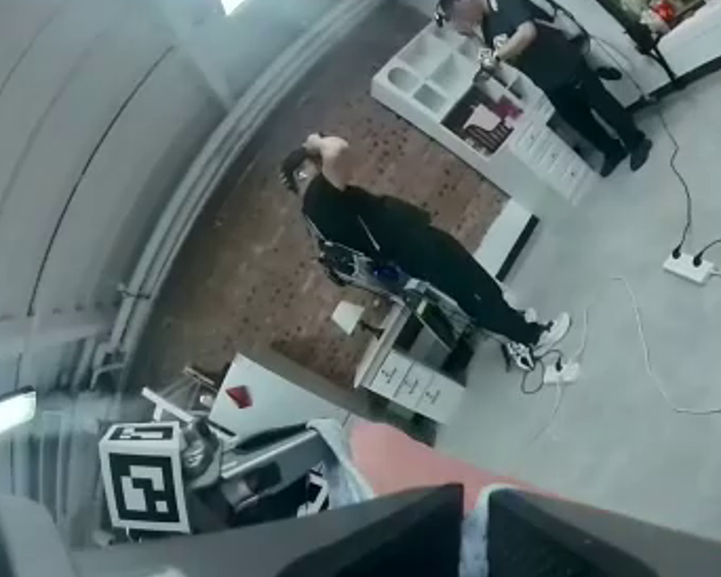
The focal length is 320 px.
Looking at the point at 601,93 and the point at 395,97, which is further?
the point at 395,97

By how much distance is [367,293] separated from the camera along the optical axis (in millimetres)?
2718

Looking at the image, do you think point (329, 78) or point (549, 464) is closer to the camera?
point (549, 464)

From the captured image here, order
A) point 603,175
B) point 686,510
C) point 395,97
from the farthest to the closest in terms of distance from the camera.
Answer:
1. point 395,97
2. point 603,175
3. point 686,510

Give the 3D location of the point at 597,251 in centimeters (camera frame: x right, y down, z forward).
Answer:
(131.1, -25.4, 146.5)

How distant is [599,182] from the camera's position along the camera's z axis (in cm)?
187.3

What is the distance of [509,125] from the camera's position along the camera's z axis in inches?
85.68

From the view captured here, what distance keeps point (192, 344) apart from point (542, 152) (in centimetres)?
319.7

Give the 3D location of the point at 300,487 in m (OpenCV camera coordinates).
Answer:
(-0.065, 0.176, 0.269)

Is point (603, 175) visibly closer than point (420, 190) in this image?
Yes

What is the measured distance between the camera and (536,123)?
205.5 centimetres

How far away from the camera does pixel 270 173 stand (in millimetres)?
2759

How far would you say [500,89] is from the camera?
2472mm

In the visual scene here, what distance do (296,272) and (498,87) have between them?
7.823 ft

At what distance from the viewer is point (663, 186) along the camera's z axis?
116.7 cm

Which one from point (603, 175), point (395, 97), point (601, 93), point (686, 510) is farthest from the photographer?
point (395, 97)

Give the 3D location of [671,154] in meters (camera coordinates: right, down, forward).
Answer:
(1.683, -0.879, 1.200)

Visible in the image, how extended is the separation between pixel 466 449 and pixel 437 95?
8.807 ft

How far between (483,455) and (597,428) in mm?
762

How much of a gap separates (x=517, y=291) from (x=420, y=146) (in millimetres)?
1536

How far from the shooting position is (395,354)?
2147 mm

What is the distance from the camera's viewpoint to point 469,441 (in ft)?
5.595

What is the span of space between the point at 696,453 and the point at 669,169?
158.2 cm
